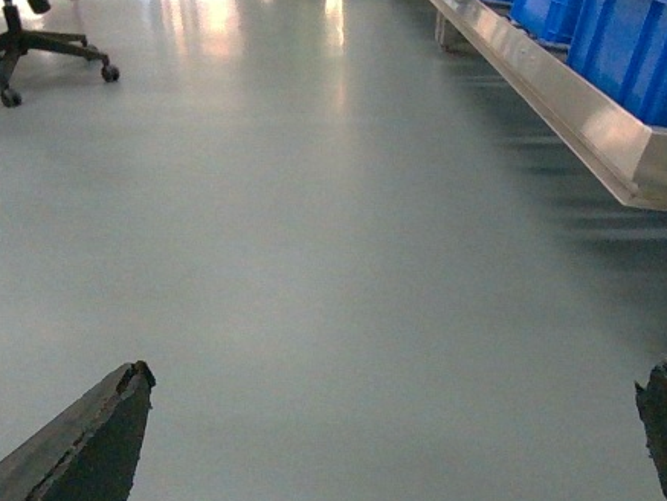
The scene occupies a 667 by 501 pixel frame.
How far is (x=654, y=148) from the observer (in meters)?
0.767

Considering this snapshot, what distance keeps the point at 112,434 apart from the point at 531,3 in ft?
4.619

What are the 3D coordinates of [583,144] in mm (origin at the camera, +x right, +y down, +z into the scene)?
(383, -163, 931)

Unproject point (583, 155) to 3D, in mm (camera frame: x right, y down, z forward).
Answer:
(381, -146, 926)

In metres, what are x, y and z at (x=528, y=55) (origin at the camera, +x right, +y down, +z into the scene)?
(0.369, -0.370, 1.150)

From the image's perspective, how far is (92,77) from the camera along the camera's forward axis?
2275 mm

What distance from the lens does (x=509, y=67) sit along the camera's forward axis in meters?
1.258

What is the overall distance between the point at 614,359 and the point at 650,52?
46.0cm

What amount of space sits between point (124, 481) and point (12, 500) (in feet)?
0.079

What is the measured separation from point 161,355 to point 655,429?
0.934m

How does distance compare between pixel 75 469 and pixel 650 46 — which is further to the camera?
pixel 650 46

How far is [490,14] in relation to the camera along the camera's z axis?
4.520ft

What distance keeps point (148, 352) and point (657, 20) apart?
87.3cm

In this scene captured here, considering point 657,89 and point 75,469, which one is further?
point 657,89

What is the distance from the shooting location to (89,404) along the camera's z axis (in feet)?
0.290

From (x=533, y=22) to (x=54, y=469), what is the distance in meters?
1.397

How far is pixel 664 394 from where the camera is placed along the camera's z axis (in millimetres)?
92

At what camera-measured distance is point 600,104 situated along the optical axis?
0.875m

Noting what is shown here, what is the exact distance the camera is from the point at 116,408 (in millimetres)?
90

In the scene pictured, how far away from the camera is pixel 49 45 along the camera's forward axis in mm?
2198
